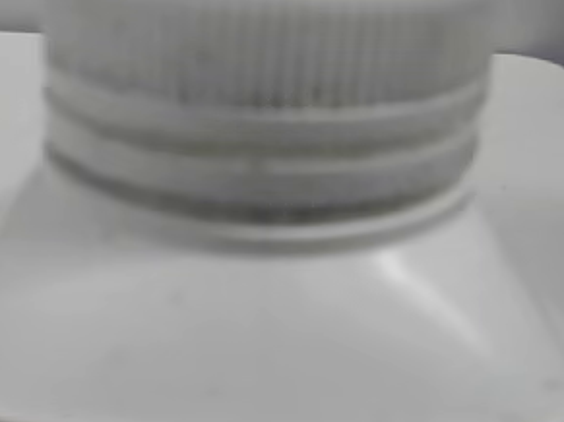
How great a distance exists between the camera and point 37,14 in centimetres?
54.6

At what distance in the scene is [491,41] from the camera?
56.5 centimetres

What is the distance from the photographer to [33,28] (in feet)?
1.800

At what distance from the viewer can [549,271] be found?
317mm

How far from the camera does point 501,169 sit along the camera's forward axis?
0.403 metres

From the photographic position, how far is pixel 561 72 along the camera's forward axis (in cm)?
54.8
